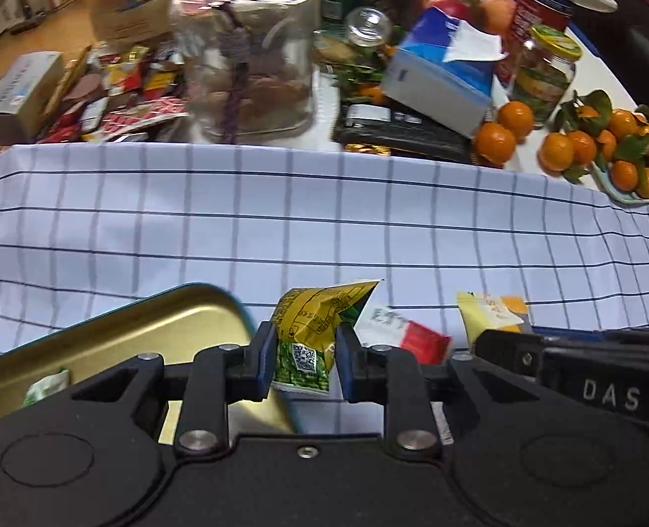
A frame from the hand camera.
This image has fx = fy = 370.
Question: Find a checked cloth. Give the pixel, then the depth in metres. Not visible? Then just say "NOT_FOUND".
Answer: x=255, y=228, 0.296m

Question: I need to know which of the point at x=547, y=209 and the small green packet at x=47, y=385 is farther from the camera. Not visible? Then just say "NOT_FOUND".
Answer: The point at x=547, y=209 sits farther back.

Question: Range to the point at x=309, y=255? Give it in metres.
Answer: Estimated at 0.297m.

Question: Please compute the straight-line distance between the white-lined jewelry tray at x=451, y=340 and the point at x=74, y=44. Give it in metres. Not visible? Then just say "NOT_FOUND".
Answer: NOT_FOUND

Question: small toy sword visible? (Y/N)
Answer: N

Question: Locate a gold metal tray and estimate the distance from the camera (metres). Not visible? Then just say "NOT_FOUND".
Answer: x=116, y=343, 0.255m

